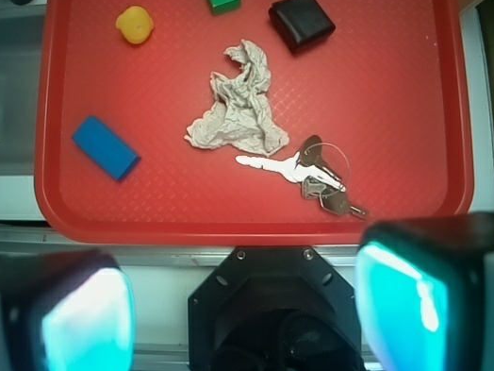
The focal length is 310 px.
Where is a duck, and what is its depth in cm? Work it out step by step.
Pixel: (135, 24)
Opposite edges: (124, 12), (147, 38)
Span in the image = sqrt((147 - 124)^2 + (38 - 12)^2) = 35 px
Real span: about 2.9 cm
Distance = focal length * real span / span in the image = 310 * 2.9 / 35 = 25.7 cm
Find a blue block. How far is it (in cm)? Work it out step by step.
Pixel: (104, 147)
Opposite edges: (80, 125), (129, 170)
Span in the image = sqrt((129 - 80)^2 + (170 - 125)^2) = 67 px
Real span: about 6.1 cm
Distance = focal length * real span / span in the image = 310 * 6.1 / 67 = 28.2 cm
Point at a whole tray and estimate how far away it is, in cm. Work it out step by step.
Pixel: (450, 69)
Opposite edges: (40, 90), (466, 90)
Span in the image = 466 - 40 = 426 px
Real span: about 39.9 cm
Distance = focal length * real span / span in the image = 310 * 39.9 / 426 = 29.0 cm
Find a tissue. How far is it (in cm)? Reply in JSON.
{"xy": [238, 102], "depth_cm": 26.8}
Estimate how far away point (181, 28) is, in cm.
29.9
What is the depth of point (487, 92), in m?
0.304
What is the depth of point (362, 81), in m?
0.299
